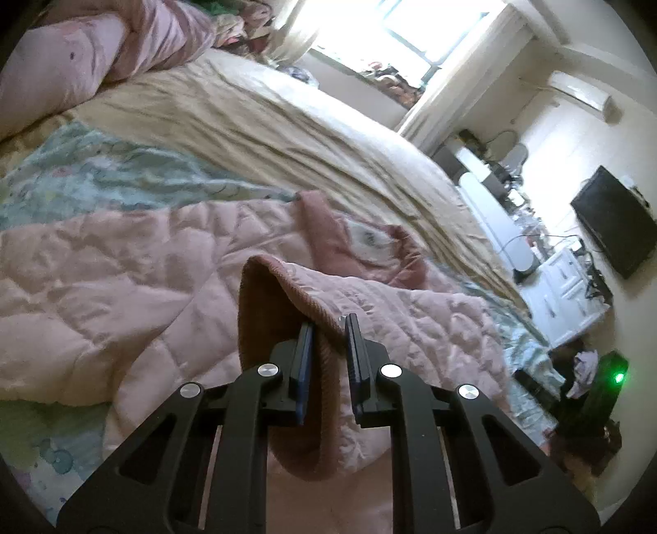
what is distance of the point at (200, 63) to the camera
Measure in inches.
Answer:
about 26.7 inches
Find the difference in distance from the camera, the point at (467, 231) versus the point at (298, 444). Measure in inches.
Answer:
about 28.8 inches
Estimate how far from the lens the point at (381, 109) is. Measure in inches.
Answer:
about 90.4 inches
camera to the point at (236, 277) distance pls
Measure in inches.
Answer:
about 8.7 inches
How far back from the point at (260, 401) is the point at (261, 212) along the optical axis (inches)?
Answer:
about 8.7 inches
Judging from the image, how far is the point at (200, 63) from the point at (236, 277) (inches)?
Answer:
about 40.2 inches
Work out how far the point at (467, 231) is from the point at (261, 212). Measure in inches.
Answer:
about 31.9 inches
